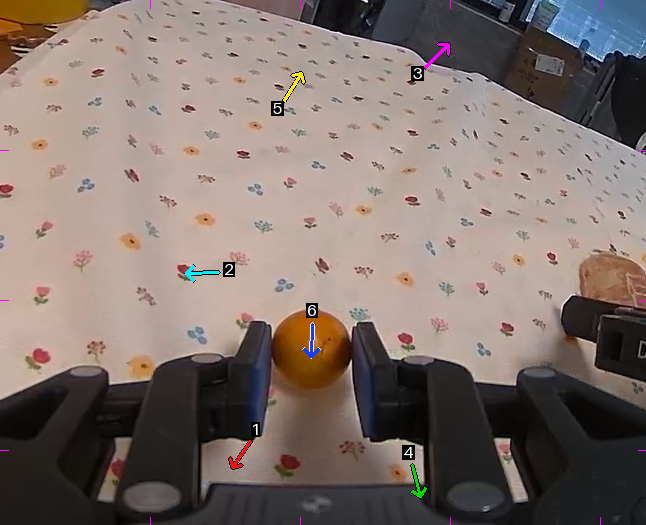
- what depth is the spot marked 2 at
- About 19.9 cm.
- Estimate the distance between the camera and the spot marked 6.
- About 14.8 cm.
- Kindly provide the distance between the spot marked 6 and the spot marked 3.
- About 278.9 cm.
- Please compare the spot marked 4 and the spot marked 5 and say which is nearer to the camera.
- The spot marked 4.
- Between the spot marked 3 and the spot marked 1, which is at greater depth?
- The spot marked 3.
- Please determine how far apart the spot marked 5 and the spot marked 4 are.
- About 33.7 cm.
